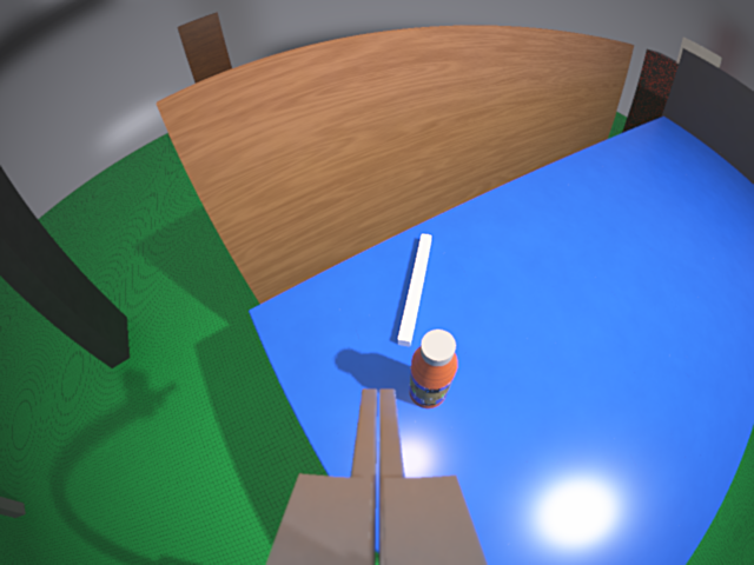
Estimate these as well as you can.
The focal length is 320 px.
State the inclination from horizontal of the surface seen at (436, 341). 0°
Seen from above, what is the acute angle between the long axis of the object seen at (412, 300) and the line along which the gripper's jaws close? 77°
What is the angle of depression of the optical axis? 53°
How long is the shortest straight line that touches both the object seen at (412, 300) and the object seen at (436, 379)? 0.042 meters
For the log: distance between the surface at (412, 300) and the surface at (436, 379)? 0.166 meters
